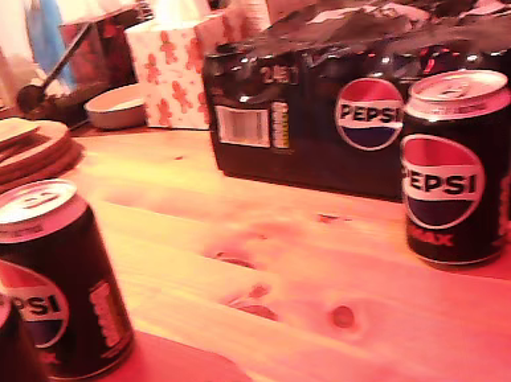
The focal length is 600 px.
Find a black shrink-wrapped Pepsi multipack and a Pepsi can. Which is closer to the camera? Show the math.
Black shrink-wrapped Pepsi multipack: pixel (305, 95), depth ~ 50.9 cm
Pepsi can: pixel (46, 250), depth ~ 32.3 cm
Compare the depths: 32.3 < 50.9
Closer to the camera: Pepsi can
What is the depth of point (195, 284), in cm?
45.1
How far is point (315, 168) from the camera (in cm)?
53.6
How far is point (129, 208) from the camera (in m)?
0.599
